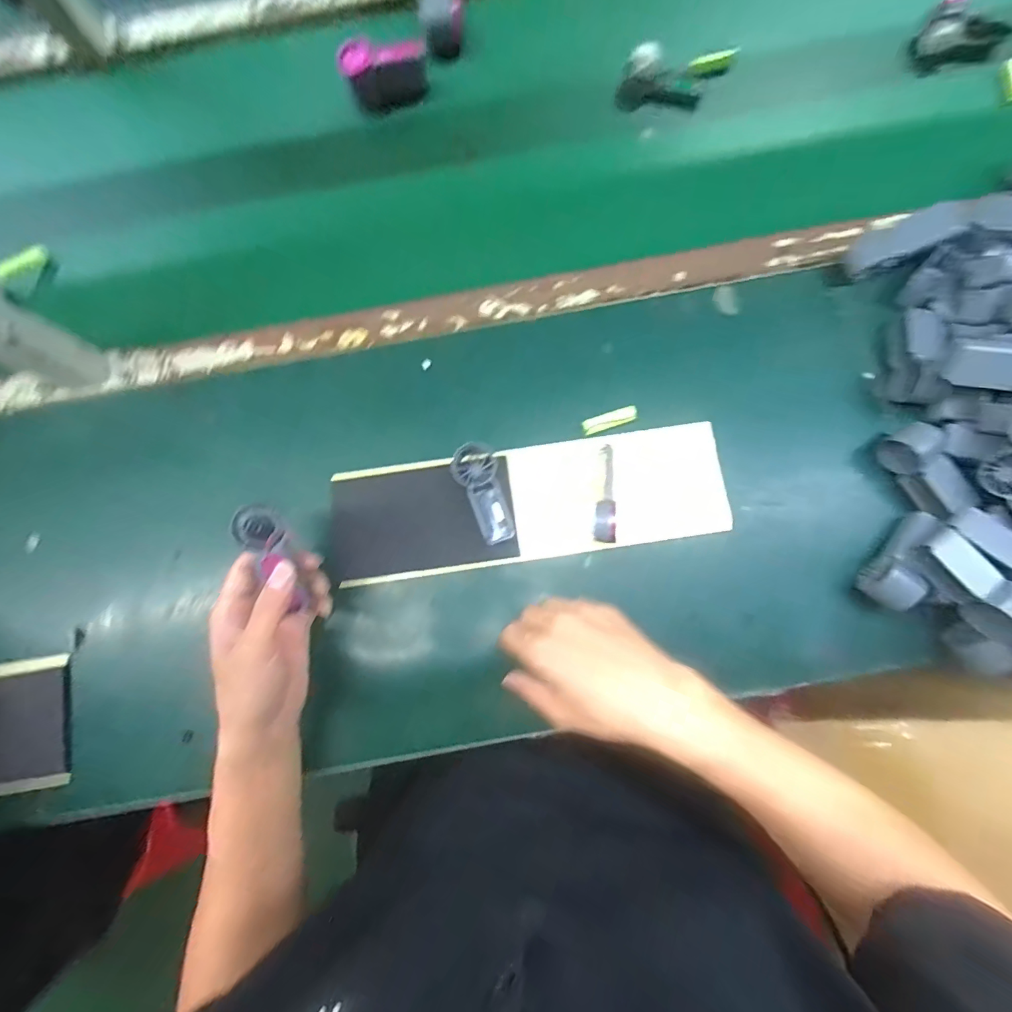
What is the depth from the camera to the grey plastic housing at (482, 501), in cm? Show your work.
Edges: (466, 443), (499, 544)
Actual span parallel to the image plane ≈ 9.8 cm
Span in pixels = sqrt((499 - 466)^2 + (544 - 443)^2) = 106 px
Focal length ≈ 460 px
Depth = focal length * actual span / span in pixels = 460 * 9.8 / 106 = 42.5 cm
